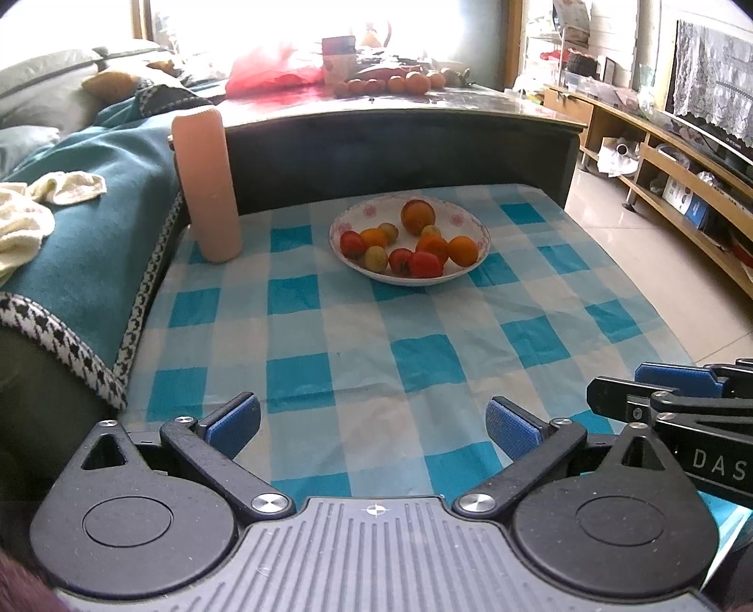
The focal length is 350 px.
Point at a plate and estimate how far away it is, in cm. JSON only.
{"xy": [453, 221], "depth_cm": 42.8}
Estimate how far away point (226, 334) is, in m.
0.321
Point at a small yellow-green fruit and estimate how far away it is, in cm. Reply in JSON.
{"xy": [375, 260], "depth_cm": 35.8}
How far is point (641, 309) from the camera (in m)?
0.332
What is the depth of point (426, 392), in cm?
27.7
